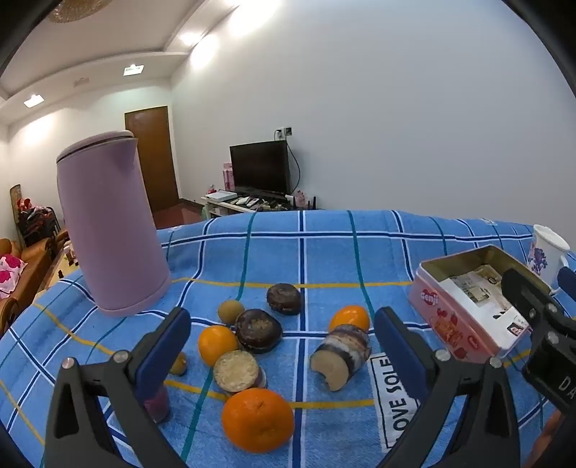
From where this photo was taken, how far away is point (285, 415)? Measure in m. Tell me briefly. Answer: Looks like 0.11 meters.
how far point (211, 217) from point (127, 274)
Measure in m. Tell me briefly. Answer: I'd say 2.35 meters.
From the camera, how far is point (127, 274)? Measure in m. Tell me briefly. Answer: About 0.23 meters.
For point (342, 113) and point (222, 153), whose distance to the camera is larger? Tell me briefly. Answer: That's point (222, 153).
